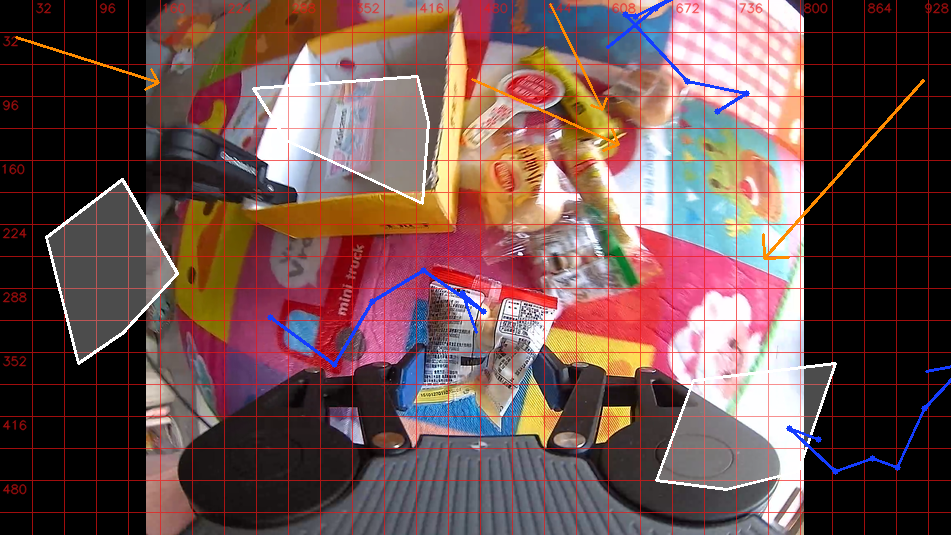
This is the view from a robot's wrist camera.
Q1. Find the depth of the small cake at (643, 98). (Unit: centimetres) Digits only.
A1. 21.5

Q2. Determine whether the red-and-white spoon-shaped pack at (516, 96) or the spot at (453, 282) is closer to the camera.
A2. spot at (453, 282)

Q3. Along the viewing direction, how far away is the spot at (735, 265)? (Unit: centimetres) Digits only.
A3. 22.2

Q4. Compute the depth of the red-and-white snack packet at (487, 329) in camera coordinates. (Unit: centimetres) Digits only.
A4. 12.0

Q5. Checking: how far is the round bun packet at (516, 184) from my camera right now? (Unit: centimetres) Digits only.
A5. 20.7

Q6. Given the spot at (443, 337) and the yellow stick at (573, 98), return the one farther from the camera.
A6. yellow stick at (573, 98)

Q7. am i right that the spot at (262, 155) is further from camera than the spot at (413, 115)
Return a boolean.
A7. false

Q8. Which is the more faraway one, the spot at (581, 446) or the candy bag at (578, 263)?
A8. candy bag at (578, 263)

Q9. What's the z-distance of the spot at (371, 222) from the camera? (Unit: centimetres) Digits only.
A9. 21.4

